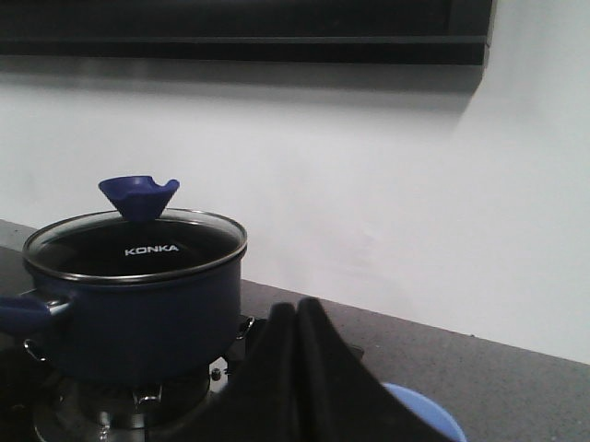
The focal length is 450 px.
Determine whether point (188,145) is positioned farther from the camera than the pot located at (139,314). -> yes
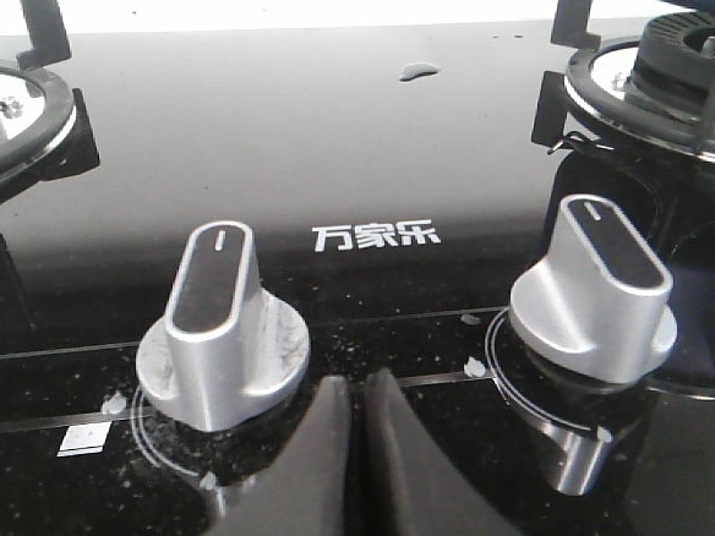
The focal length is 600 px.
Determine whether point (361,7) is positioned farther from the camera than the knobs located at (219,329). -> yes
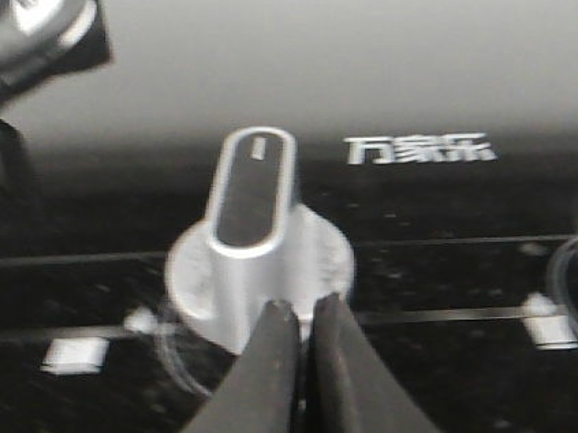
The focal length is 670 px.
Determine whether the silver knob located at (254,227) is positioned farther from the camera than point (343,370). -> yes
